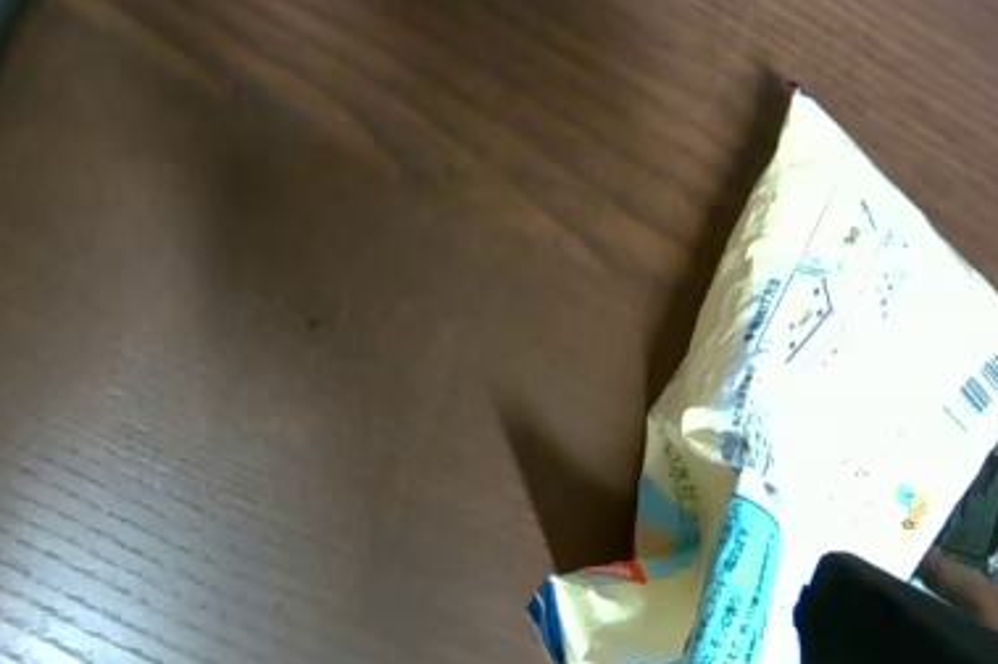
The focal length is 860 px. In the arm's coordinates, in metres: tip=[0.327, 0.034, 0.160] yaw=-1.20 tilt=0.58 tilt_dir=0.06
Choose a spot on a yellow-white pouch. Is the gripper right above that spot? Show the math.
Yellow-white pouch: at (862, 370)
Going straight down, the gripper lands at: (267, 461)
Offset right in the picture ≈ 0.169 m
Offset up in the picture ≈ 0.029 m
Picture right, in the arm's axes = (cos(yaw), sin(yaw)) = (cos(-1.20), sin(-1.20)) = (0.362, -0.932)
Picture up, in the arm's axes = (-sin(yaw), cos(yaw)) = (0.932, 0.362)
Move = offset right * picture right + offset up * picture up = 0.169 * (0.362, -0.932) + 0.029 * (0.932, 0.362) = (0.088, -0.147) m
Goal = tip + move = (0.327, 0.034) + (0.088, -0.147) = (0.415, -0.113) m
Length of the move = sqrt(0.088^2 + (-0.147)^2) = 0.171 m
Lined up (within 0.02 m)? 0.171 >= 0.02, so no
